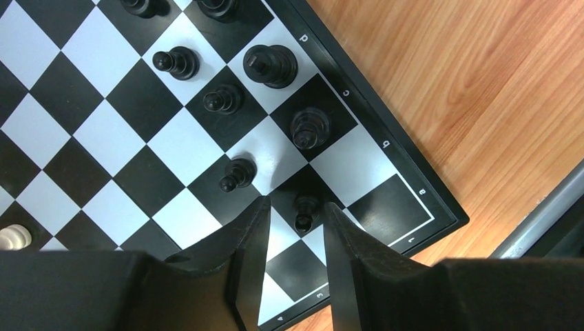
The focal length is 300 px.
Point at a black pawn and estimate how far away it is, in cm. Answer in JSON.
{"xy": [177, 61], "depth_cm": 13.6}
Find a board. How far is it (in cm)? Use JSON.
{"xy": [118, 151], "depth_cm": 16.5}
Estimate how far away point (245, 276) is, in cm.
8.1
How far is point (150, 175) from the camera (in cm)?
16.7
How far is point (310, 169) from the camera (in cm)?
15.5
